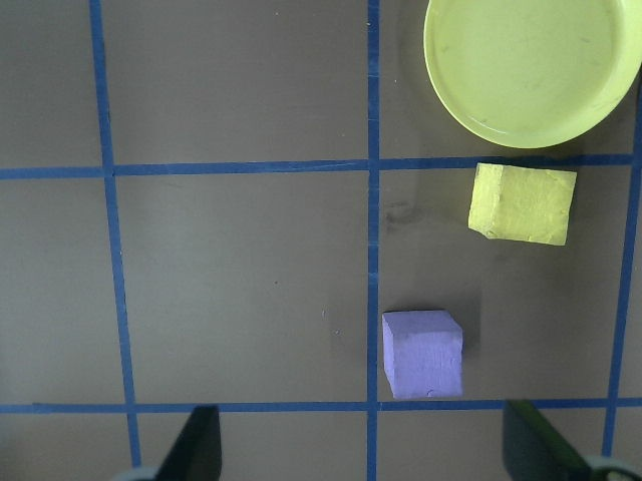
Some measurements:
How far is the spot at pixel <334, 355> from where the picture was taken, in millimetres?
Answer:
Looks like 456 mm.
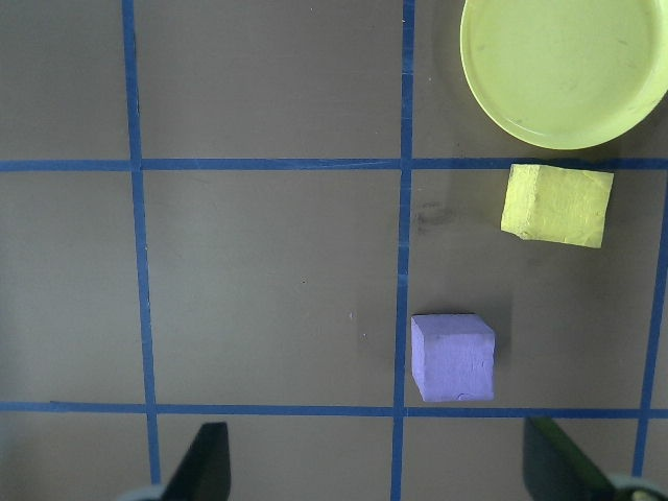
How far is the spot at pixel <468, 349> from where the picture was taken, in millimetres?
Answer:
Looks like 395 mm.
